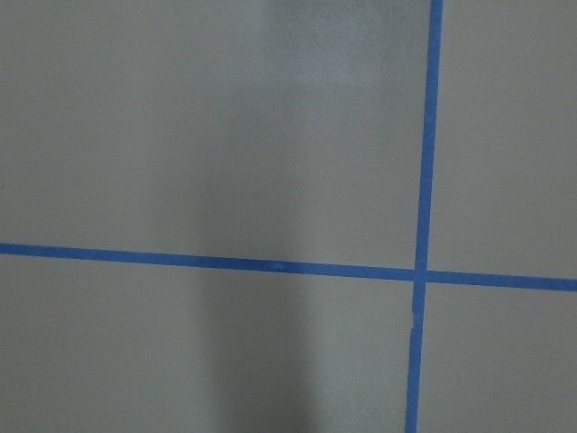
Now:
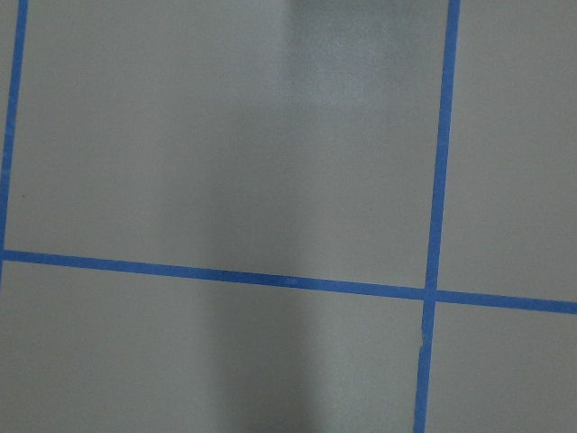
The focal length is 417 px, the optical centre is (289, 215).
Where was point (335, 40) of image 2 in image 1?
[317, 15]
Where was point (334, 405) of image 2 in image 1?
[326, 389]
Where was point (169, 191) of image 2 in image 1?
[152, 178]
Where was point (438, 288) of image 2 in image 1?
[428, 268]
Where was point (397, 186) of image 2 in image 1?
[384, 165]
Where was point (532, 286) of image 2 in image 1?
[524, 263]
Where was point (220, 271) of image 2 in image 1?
[206, 258]
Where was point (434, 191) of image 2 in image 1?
[422, 169]
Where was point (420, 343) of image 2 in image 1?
[411, 324]
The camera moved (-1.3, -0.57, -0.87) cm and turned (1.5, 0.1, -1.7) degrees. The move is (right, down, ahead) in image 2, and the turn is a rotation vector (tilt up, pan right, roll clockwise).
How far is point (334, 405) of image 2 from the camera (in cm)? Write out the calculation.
In image 1: (326, 389)
Lens distortion: small
With the camera's turn undone = (326, 389) rotated by (-1.5, -0.1, 1.7) degrees = (320, 403)
Parallax in x = 320 − 334 = -14 px
Pixels from centre = 320 − 289 = 31 px
Depth = (focal length × move right − pixels from centre × move ahead) / parallax = (417 × (-1.3) − 31 × (-0.87)) / (-14) = (-542.1 − (-26.97)) / (-14) = -515.13 / (-14) = 36.8 cm
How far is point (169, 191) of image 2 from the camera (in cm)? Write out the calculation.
In image 1: (152, 178)
Lens distortion: small
With the camera's turn undone = (152, 178) rotated by (-1.5, -0.1, 1.7) degrees = (152, 185)
Parallax in x = 152 − 169 = -17 px
Pixels from centre = 152 − 289 = -137 px
Depth = (focal length × move right − pixels from centre × move ahead) / parallax = (417 × (-1.3) − (-137) × (-0.87)) / (-17) = (-542.1 − 119.19) / (-17) = -661.29 / (-17) = 38.9 cm
